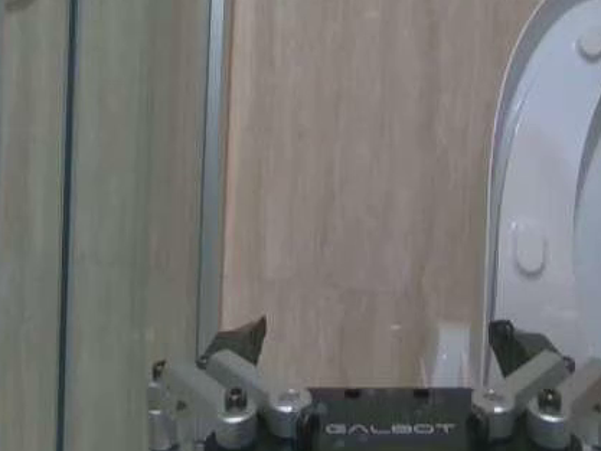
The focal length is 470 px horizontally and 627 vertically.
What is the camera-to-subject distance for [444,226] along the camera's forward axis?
0.812m

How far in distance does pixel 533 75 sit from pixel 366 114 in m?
0.345

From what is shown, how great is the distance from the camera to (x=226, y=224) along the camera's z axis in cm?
86.1

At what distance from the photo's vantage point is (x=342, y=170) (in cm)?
83.4

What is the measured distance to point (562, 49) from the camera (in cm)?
51.7

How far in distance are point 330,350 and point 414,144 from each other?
31.2 cm

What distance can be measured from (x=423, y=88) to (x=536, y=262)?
0.416 metres

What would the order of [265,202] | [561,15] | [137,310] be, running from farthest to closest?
[265,202]
[137,310]
[561,15]

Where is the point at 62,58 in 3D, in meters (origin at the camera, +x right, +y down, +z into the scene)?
(-0.221, -0.119, 0.463)

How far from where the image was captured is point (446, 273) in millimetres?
814

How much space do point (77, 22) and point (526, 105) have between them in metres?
0.480

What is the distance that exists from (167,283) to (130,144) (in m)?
0.209

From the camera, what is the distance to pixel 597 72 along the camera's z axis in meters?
0.499

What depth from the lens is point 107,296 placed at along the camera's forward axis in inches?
23.49

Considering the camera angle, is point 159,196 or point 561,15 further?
point 159,196

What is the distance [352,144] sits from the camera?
0.831 metres

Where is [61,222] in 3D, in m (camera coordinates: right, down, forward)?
(-0.226, -0.003, 0.478)

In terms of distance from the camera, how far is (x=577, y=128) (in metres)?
0.490

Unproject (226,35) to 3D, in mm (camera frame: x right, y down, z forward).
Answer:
(-129, -254, 837)

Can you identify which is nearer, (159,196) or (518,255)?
(518,255)

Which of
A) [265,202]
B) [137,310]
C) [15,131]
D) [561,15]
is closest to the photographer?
[15,131]

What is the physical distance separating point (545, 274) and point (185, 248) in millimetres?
557

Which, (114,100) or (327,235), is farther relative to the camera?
(327,235)
